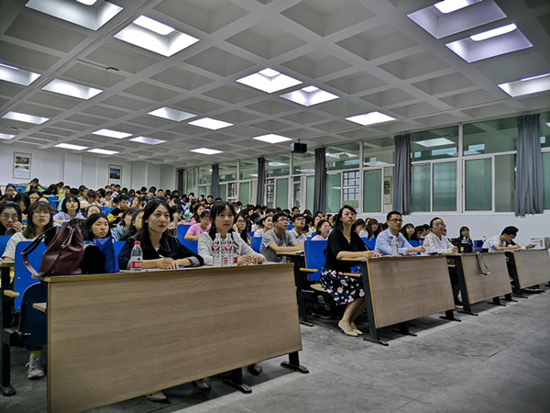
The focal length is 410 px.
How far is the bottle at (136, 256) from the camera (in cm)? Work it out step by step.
Edges: (137, 240), (135, 271)
Actual span ~ 16.7 cm
Span in the image = sqrt((137 - 135)**2 + (271 - 240)**2) = 31 px
Distance = focal length * actual span / span in the image = 410 * 16.7 / 31 = 220.9 cm
